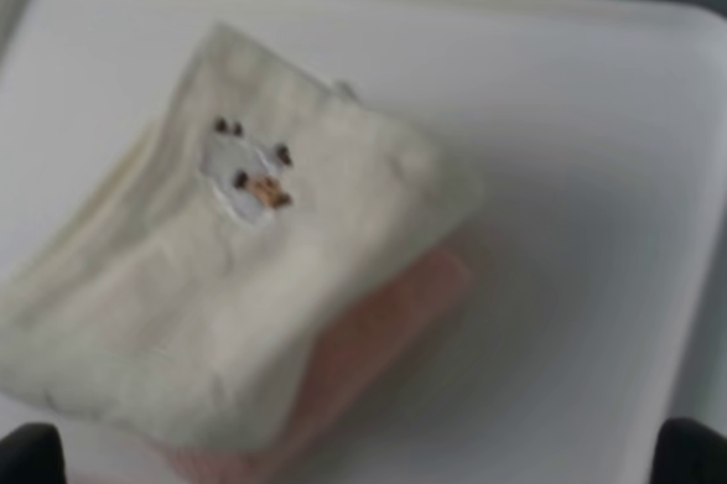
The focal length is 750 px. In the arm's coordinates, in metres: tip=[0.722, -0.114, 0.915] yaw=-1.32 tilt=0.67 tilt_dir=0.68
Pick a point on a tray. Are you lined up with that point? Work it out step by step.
Tray: pixel (510, 436)
Where the gripper would land if lowered straight down: (478, 420)
Error right in the picture ≈ 0.013 m
Error up in the picture ≈ -0.006 m
Picture right, in the arm's axes = (cos(yaw), sin(yaw)) = (cos(-1.32), sin(-1.32)) = (0.248, -0.969)
Picture up, in the arm's axes = (-sin(yaw), cos(yaw)) = (0.969, 0.248)
Move = error right · picture right + error up · picture up = 0.013 · (0.248, -0.969) + (-0.006) · (0.969, 0.248) = (-0.003, -0.014) m
Target = tip + move = (0.722, -0.114) + (-0.003, -0.014) = (0.719, -0.128) m
Length of the move = √((-0.003)² + (-0.014)²) = 0.014 m
Lined up (within 0.02 m)? 0.014 < 0.02, so yes
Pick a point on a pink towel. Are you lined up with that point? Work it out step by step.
Pink towel: pixel (364, 342)
Where the gripper would land if lowered straight down: (478, 420)
Error right in the picture ≈ -0.036 m
Error up in the picture ≈ 0.029 m
Picture right, in the arm's axes = (cos(yaw), sin(yaw)) = (cos(-1.32), sin(-1.32)) = (0.248, -0.969)
Picture up, in the arm's axes = (-sin(yaw), cos(yaw)) = (0.969, 0.248)
Move = error right · picture right + error up · picture up = -0.036 · (0.248, -0.969) + 0.029 · (0.969, 0.248) = (0.019, 0.042) m
Target = tip + move = (0.722, -0.114) + (0.019, 0.042) = (0.741, -0.072) m
Length of the move = √(0.019² + 0.042²) = 0.046 m
Lined up (within 0.02 m)? 0.046 ≥ 0.02, so no
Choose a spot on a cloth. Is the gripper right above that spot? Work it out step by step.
Cloth: pixel (219, 337)
Where the gripper would land if lowered straight down: (478, 420)
Error right in the picture ≈ -0.077 m
Error up in the picture ≈ 0.028 m
Picture right, in the arm's axes = (cos(yaw), sin(yaw)) = (cos(-1.32), sin(-1.32)) = (0.248, -0.969)
Picture up, in the arm's axes = (-sin(yaw), cos(yaw)) = (0.969, 0.248)
Move = error right · picture right + error up · picture up = -0.077 · (0.248, -0.969) + 0.028 · (0.969, 0.248) = (0.008, 0.082) m
Target = tip + move = (0.722, -0.114) + (0.008, 0.082) = (0.730, -0.032) m
Length of the move = √(0.008² + 0.082²) = 0.082 m
Lined up (within 0.02 m)? 0.082 ≥ 0.02, so no
